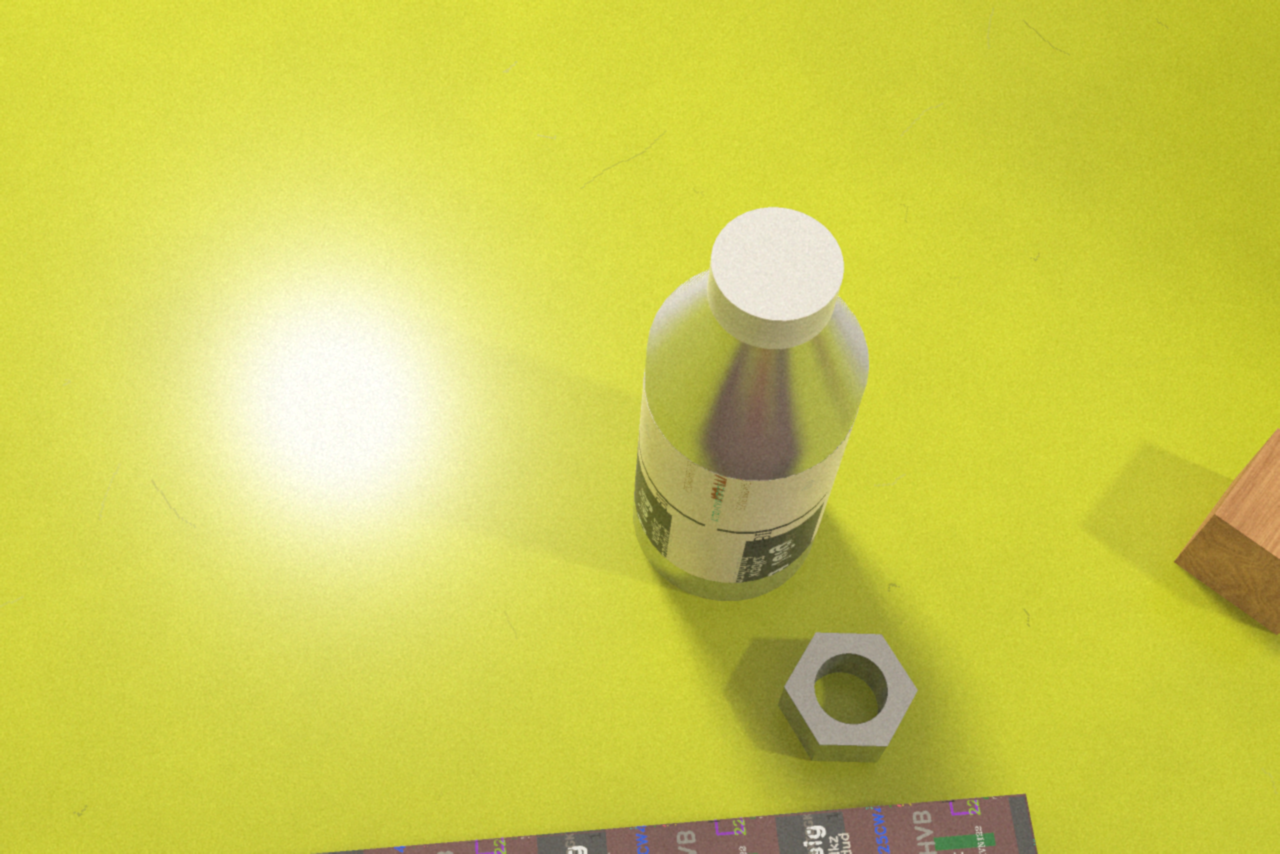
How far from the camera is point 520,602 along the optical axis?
1.597 ft

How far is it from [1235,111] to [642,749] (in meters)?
0.307

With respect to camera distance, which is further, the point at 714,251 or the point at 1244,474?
the point at 1244,474

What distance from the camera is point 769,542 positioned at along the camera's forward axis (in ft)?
1.485

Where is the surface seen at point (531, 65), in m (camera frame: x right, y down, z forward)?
(-0.037, -0.125, 0.575)

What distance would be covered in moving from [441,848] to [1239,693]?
0.234 m

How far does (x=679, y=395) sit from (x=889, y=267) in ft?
0.542

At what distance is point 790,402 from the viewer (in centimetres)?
39.4

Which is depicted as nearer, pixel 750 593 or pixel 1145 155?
pixel 750 593

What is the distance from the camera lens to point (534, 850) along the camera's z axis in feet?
1.371

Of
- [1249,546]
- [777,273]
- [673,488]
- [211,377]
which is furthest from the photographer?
[211,377]

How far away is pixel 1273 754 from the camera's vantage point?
47.5 centimetres

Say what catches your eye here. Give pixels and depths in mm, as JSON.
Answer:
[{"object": "bottle", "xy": [747, 408], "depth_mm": 394}]

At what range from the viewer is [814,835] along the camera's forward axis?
42.2cm

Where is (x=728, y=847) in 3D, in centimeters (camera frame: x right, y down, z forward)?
(2.2, 10.6, 42.0)

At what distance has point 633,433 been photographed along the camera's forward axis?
0.513 m

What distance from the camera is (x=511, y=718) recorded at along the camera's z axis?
0.471 meters

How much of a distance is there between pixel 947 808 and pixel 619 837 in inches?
3.32
